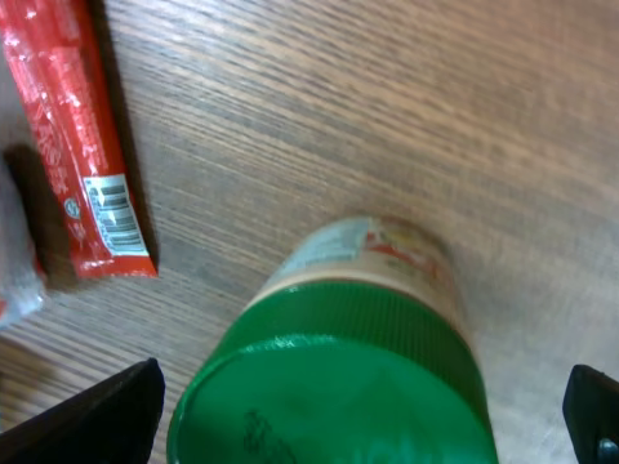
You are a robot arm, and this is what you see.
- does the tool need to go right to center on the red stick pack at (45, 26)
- no
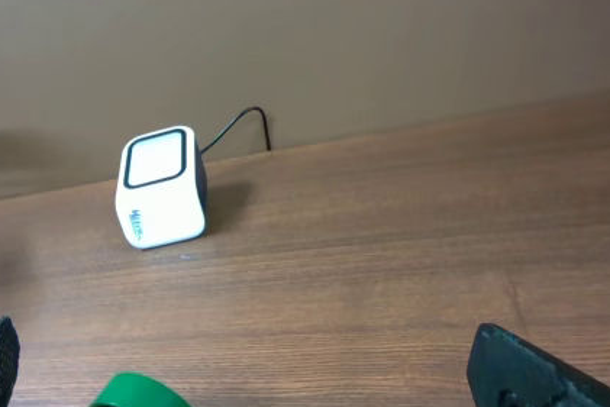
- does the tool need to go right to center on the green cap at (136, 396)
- no
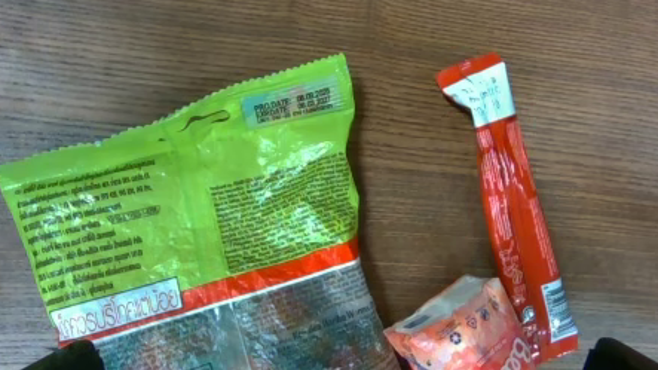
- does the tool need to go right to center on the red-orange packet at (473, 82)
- yes
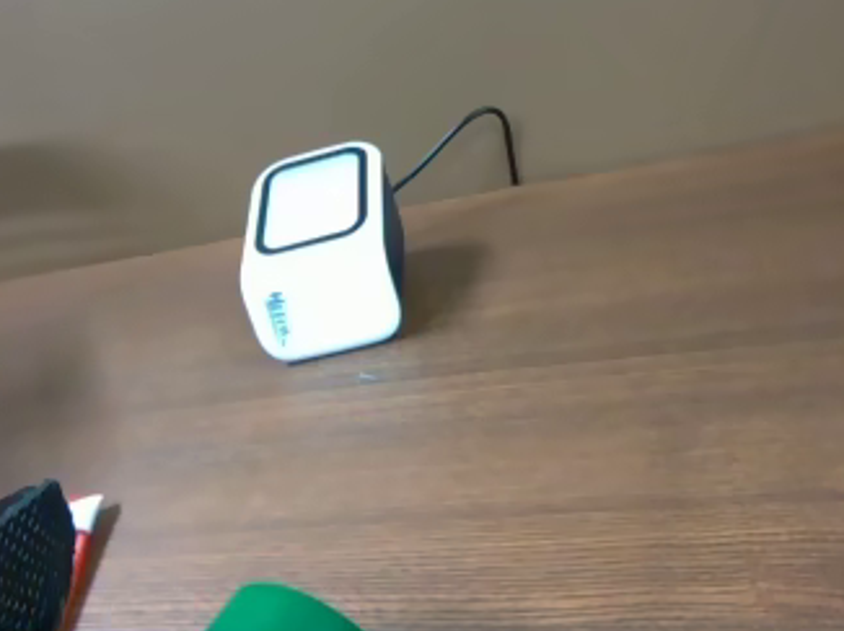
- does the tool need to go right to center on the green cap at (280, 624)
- no
